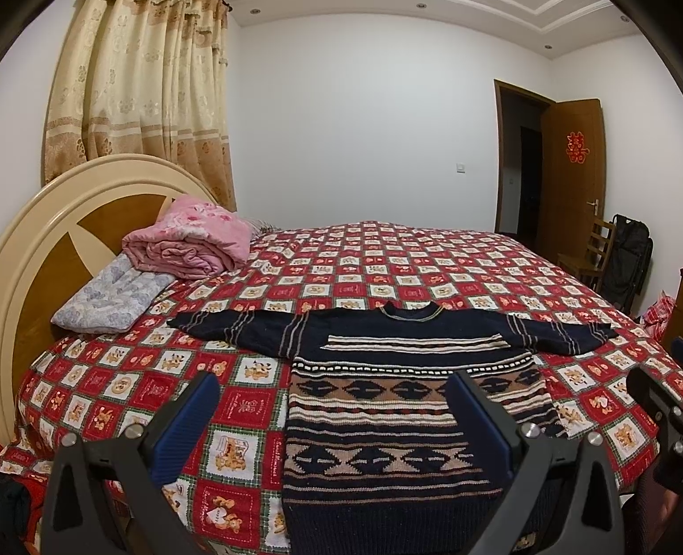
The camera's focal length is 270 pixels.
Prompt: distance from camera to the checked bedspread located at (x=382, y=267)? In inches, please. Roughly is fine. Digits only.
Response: 40

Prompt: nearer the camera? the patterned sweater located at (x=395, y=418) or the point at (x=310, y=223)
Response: patterned sweater located at (x=395, y=418)

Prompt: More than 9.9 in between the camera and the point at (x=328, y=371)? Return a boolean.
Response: True

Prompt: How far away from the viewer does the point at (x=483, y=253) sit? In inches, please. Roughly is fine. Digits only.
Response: 46

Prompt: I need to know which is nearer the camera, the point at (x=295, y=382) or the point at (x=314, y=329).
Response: point at (x=295, y=382)

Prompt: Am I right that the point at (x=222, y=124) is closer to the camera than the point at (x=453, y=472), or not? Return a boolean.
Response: False

